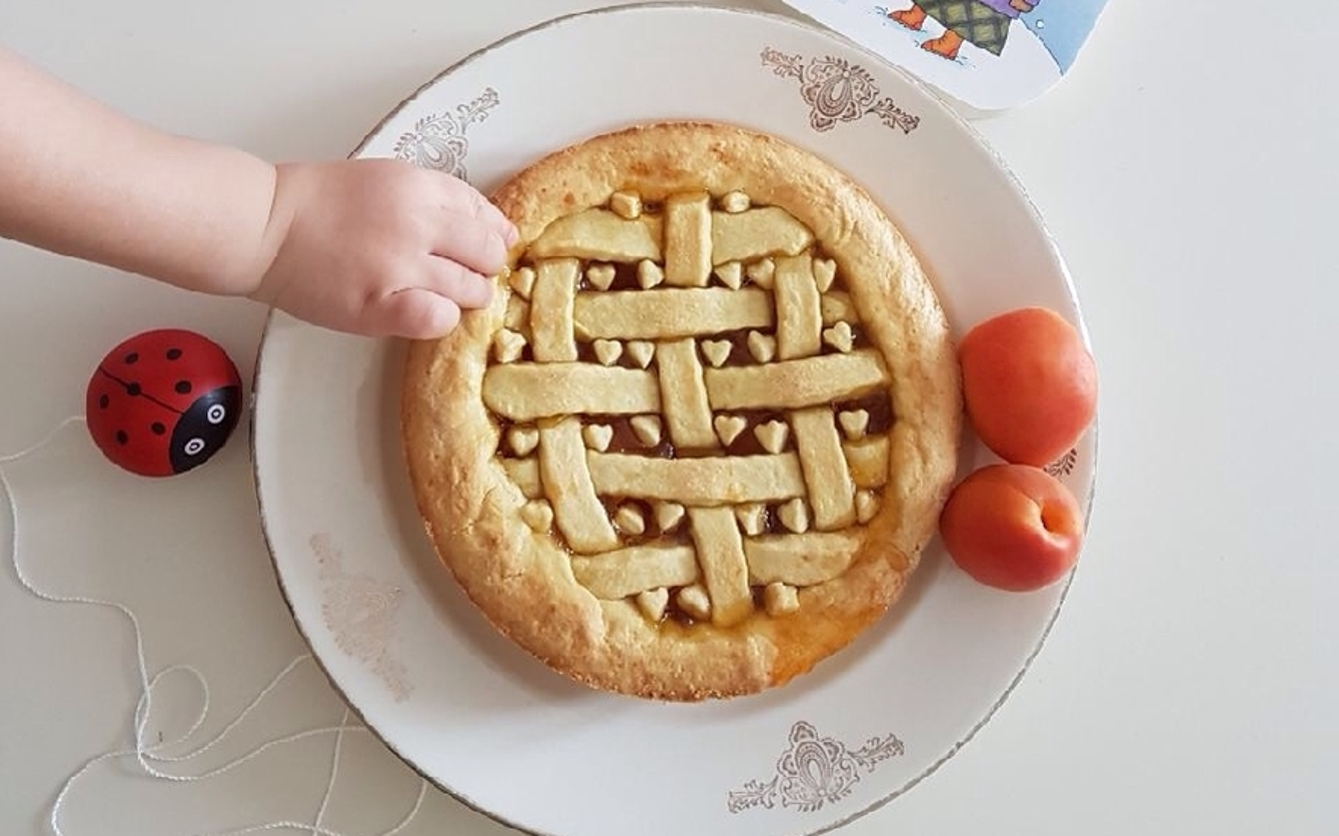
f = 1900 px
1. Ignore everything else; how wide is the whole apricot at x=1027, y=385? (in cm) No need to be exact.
About 5 cm.
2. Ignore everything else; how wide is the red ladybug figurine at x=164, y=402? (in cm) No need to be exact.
About 4 cm.
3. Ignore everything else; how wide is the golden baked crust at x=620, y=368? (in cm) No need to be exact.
About 18 cm.
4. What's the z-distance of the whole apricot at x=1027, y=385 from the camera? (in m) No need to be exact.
About 0.58 m.
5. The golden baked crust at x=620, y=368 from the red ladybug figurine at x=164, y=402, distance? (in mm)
About 140 mm.
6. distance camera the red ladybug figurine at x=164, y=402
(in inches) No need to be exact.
About 23 in.
